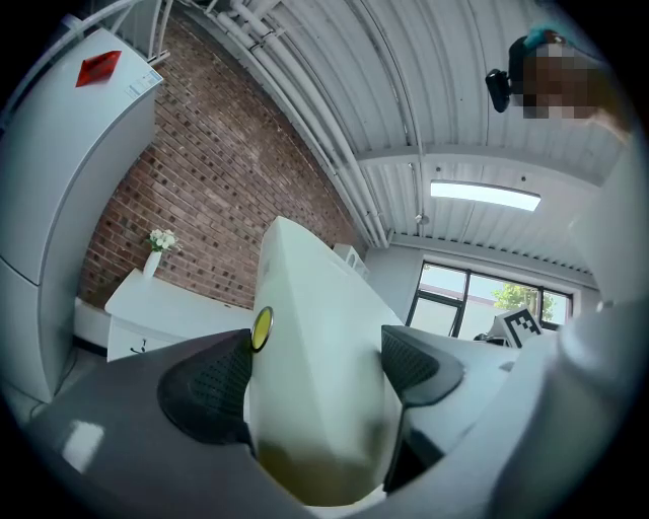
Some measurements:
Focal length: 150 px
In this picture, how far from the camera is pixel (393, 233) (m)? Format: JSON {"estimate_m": 3.012}
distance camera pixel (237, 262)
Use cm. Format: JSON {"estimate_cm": 120.6}
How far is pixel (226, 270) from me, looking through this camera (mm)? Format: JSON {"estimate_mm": 1141}
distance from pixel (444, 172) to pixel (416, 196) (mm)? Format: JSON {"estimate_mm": 572}
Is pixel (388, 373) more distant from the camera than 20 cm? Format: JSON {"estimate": false}
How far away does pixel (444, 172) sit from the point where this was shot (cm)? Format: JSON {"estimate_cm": 140.7}
